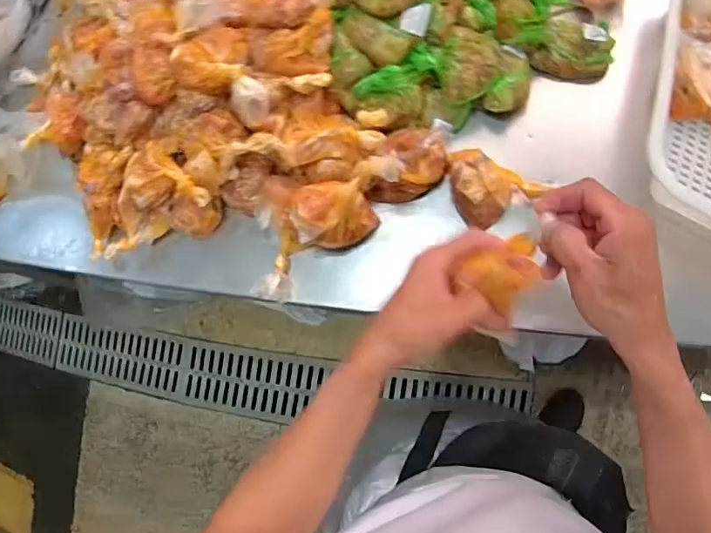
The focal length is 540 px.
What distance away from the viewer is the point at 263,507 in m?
0.387

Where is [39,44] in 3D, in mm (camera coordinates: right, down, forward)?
(-572, -414, 799)

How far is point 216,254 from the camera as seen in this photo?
0.642 meters

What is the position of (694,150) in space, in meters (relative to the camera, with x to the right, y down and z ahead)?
(0.435, -0.139, 0.567)

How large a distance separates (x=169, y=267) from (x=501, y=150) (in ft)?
1.440

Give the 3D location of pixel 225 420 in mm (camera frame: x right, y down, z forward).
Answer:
(-366, 447, 1464)

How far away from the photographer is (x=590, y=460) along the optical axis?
50.2 centimetres

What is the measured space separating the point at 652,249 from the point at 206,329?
4.606ft

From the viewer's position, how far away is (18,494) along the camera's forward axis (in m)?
1.505

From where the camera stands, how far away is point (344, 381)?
404mm

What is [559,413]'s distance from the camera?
1.270m

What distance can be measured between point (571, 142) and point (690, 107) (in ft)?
0.552

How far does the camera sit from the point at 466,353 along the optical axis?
56.28 inches

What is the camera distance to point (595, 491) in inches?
19.42

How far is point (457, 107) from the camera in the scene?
593 mm
